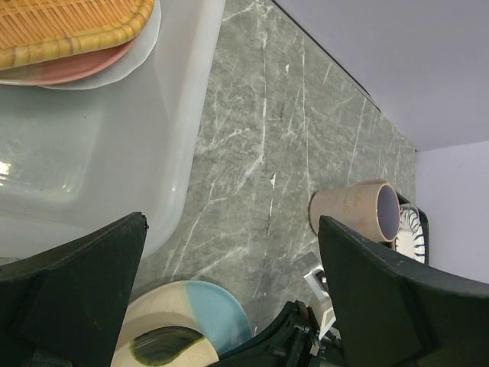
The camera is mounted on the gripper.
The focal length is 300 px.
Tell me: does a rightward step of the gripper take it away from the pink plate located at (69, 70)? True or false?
True.
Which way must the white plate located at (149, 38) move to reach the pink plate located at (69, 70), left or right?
Left.
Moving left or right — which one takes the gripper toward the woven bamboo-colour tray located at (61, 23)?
Left.
